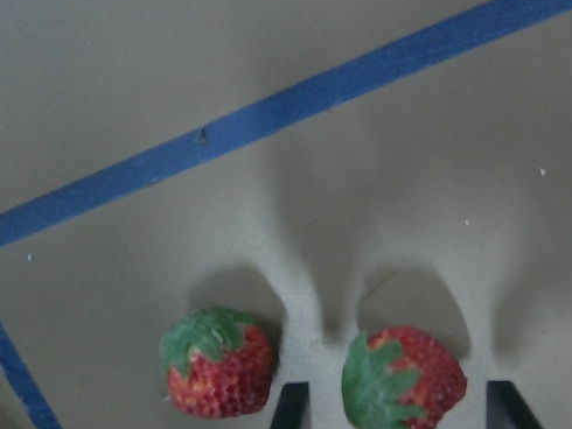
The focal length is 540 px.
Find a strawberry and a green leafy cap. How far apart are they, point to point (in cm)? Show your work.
Strawberry: at (216, 354), depth ≈ 14.9 cm
Green leafy cap: at (374, 387), depth ≈ 14.6 cm
Gap across the image ≈ 4.4 cm
Depth gap = 14.9 - 14.6 = 0.3 cm
Straight-line distance = √(gap across the image² + depth gap²) = √(4.4² + 0.3²) = 4.4 cm
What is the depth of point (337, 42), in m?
0.15
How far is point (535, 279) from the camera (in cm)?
15.9
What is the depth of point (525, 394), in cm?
16.9
